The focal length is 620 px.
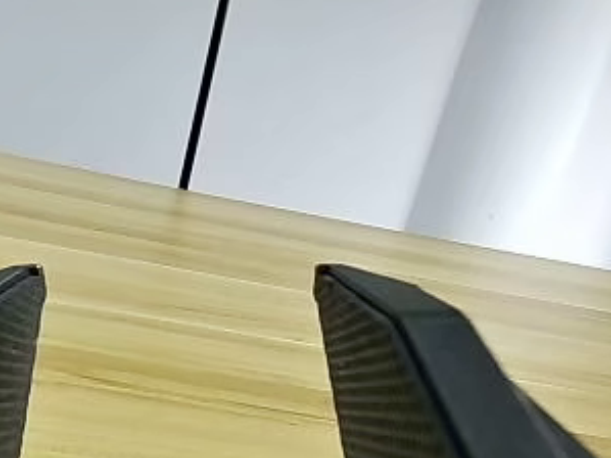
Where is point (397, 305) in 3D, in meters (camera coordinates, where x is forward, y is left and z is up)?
(0.079, -0.011, -0.009)

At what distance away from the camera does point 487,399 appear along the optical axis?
67 mm

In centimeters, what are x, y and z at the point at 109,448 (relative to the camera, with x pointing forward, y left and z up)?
(27.2, 8.9, -10.1)

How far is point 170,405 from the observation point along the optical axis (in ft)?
1.054

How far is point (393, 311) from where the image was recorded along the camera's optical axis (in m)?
0.078

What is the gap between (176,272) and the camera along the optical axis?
1.753 feet

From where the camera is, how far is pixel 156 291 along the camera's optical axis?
1.560ft

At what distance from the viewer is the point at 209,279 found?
546 mm

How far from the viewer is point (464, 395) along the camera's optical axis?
2.65 inches

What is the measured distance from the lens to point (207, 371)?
14.62 inches

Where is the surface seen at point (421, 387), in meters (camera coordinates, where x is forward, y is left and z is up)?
(0.068, -0.012, -0.017)

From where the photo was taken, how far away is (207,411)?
32.8 centimetres
